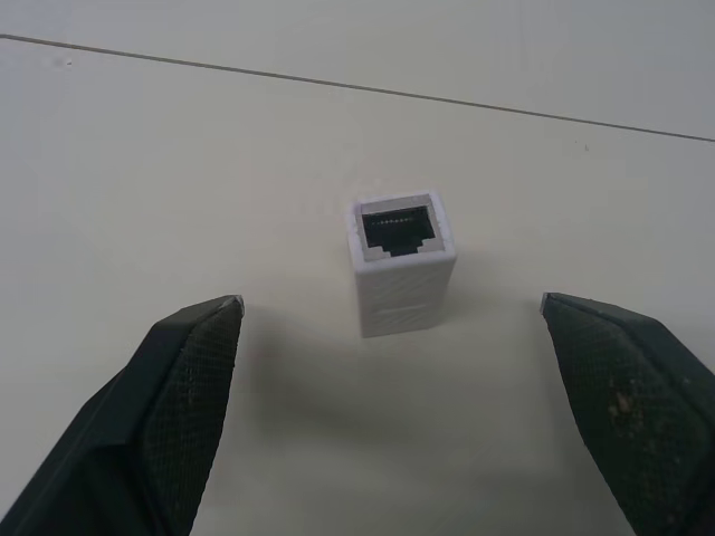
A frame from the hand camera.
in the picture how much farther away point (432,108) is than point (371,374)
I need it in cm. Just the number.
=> 4.6
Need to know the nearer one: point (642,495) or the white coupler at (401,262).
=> point (642,495)
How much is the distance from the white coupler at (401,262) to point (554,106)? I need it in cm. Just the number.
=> 10.8
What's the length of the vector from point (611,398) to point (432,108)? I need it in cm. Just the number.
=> 11.7
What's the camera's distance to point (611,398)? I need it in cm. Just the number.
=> 7.4
